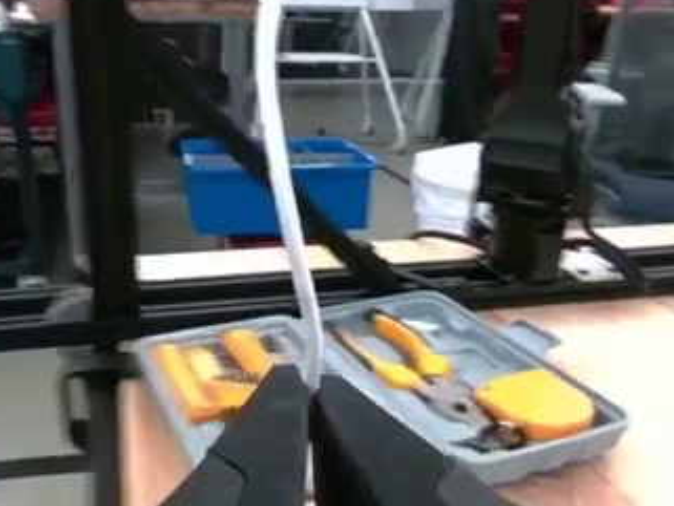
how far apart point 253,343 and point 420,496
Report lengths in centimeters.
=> approximately 40.7 centimeters
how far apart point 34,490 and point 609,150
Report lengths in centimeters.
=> approximately 197.5 centimeters
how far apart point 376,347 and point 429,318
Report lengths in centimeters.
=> approximately 7.3 centimeters
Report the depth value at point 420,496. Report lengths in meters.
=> approximately 0.067 meters
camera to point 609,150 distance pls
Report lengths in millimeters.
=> approximately 2324 millimeters
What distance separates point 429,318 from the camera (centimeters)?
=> approximately 54.6 centimeters
